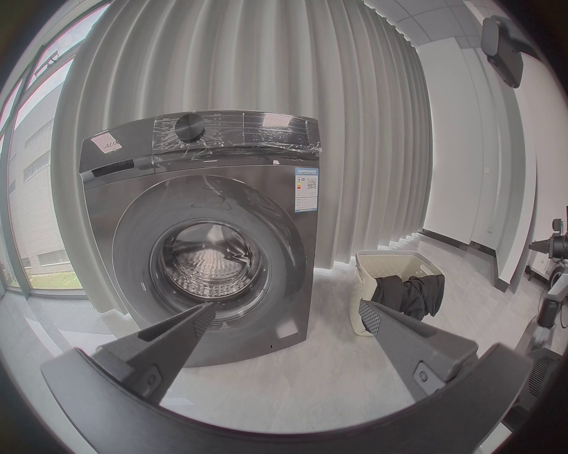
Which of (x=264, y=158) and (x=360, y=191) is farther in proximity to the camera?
(x=360, y=191)

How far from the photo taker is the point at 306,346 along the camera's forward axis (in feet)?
1.886

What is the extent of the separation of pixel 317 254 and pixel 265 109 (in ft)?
3.244

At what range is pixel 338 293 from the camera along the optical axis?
900 millimetres

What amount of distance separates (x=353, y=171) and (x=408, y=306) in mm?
873

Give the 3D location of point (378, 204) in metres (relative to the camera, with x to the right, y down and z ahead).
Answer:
(0.816, -0.192, 1.196)

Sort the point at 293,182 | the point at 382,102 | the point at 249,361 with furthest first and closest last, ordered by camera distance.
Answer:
1. the point at 382,102
2. the point at 249,361
3. the point at 293,182

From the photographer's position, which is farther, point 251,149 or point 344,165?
point 344,165

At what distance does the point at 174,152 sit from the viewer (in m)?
0.243

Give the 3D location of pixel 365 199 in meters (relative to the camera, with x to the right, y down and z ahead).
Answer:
(0.647, -0.220, 1.118)

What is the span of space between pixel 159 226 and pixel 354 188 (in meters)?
1.097

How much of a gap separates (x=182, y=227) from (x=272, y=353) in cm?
62.5

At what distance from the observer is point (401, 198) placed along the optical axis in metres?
1.338

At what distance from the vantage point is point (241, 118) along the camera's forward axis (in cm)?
27.6

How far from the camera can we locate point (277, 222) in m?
0.331

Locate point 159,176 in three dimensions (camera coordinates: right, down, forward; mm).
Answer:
(-250, -102, 247)

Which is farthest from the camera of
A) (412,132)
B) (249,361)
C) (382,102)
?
(412,132)

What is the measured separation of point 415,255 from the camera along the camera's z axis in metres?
0.646

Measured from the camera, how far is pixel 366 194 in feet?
3.631

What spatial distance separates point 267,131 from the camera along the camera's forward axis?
11.73 inches

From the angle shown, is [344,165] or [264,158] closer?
[264,158]

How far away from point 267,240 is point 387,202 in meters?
1.424

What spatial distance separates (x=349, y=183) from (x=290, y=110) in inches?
24.24
